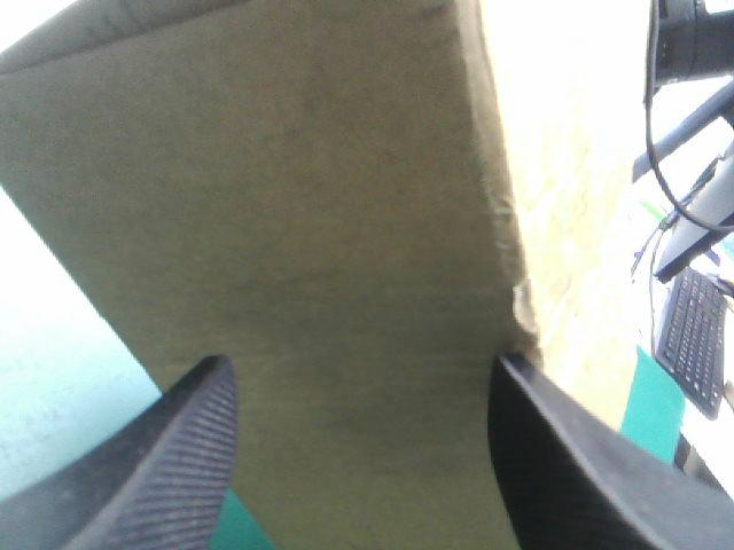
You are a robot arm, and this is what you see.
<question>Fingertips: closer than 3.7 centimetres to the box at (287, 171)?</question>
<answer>no</answer>
